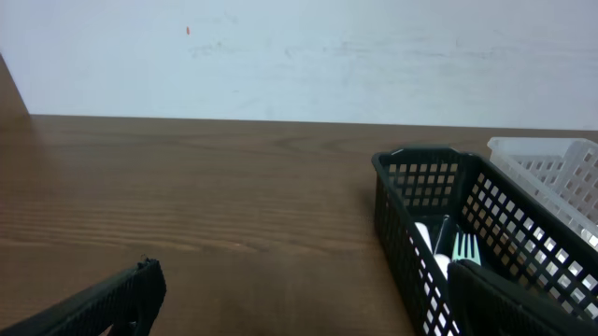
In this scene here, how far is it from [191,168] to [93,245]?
0.169 meters

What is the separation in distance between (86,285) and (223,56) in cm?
41.8

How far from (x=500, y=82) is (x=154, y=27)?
0.649 m

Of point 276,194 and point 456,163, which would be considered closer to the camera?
point 456,163

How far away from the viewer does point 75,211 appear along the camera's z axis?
367 millimetres

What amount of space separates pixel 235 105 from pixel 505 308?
58.2 centimetres

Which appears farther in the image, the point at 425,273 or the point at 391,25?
the point at 391,25

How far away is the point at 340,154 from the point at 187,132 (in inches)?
11.31

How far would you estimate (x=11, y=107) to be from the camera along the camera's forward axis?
22.75 inches

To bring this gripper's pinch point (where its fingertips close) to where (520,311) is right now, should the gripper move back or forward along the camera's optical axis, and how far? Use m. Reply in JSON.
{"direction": "back", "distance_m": 0.031}

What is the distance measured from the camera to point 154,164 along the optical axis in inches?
18.19

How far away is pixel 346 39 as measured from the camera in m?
0.537

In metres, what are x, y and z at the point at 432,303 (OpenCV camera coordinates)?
(0.092, 0.095, 0.211)

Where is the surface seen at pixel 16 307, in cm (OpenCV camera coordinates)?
(-24.5, 12.0, 25.9)

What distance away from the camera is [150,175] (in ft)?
1.441

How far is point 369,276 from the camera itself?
0.299 m

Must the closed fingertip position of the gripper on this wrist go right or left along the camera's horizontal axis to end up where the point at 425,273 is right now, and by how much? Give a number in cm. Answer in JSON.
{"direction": "right", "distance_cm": 9.0}

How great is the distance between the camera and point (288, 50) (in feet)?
1.791

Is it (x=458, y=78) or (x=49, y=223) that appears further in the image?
(x=458, y=78)

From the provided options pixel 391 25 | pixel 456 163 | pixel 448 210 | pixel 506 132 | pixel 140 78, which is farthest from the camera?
pixel 506 132

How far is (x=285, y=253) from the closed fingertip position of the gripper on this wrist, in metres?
0.233

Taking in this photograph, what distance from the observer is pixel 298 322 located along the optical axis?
0.842ft

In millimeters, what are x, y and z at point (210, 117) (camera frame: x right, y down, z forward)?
(-184, -105, 614)

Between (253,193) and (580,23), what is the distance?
638 mm

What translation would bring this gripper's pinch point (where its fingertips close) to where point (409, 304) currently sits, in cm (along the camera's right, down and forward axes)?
(9.5, 8.4, 16.5)

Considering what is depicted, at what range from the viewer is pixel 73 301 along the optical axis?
0.065 meters

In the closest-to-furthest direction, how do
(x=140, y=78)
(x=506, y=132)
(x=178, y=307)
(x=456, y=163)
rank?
1. (x=178, y=307)
2. (x=456, y=163)
3. (x=140, y=78)
4. (x=506, y=132)
